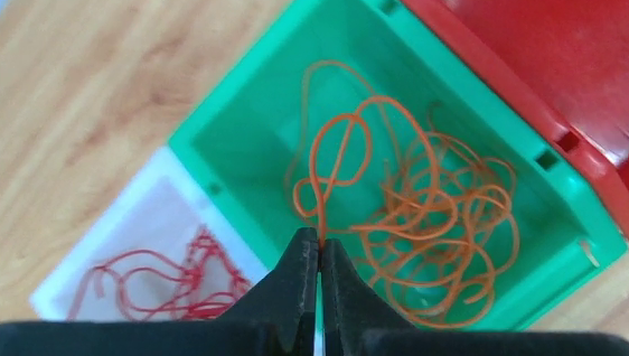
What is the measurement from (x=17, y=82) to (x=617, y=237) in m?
0.405

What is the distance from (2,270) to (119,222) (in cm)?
19.7

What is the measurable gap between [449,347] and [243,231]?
191 mm

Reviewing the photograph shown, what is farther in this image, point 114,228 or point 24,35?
point 24,35

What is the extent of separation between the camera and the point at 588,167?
176 mm

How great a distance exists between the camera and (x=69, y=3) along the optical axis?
0.353m

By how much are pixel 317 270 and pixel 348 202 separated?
0.168 metres

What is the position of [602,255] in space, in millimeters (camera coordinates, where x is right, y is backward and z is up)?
(126, -207, -34)

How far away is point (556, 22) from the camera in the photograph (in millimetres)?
249

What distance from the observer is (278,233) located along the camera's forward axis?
0.228 metres

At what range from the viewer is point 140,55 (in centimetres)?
33.4

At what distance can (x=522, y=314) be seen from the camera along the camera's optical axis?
0.219 metres

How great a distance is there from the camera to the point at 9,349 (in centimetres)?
3.4

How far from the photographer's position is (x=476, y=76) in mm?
191

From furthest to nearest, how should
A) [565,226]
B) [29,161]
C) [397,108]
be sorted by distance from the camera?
[29,161]
[397,108]
[565,226]

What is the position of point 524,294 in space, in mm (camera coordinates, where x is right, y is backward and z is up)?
(94, -213, -52)

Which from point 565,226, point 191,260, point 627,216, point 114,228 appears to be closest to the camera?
point 627,216

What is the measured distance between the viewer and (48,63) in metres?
0.359

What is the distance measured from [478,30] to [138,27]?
224 millimetres

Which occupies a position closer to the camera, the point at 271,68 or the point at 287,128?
the point at 271,68

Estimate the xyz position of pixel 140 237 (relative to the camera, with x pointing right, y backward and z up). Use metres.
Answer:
(-0.096, -0.266, -0.033)

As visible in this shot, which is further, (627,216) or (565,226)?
(565,226)

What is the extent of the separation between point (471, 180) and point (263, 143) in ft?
0.378
